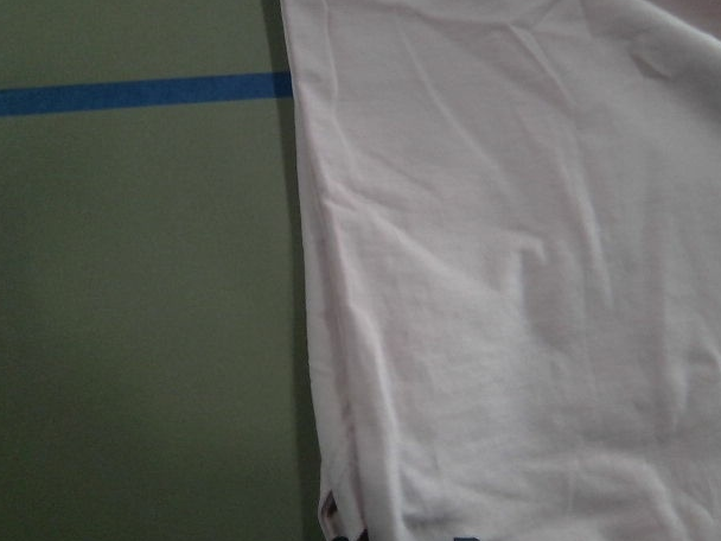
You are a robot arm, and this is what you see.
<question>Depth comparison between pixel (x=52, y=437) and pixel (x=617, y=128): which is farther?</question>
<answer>Pixel (x=617, y=128).</answer>
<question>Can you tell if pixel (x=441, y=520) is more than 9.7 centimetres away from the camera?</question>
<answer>Yep.</answer>
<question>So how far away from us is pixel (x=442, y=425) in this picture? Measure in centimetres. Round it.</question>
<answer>17 centimetres.</answer>
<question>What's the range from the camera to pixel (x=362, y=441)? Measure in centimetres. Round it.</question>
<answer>16 centimetres.</answer>
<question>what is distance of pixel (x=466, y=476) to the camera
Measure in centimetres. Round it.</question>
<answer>17 centimetres.</answer>
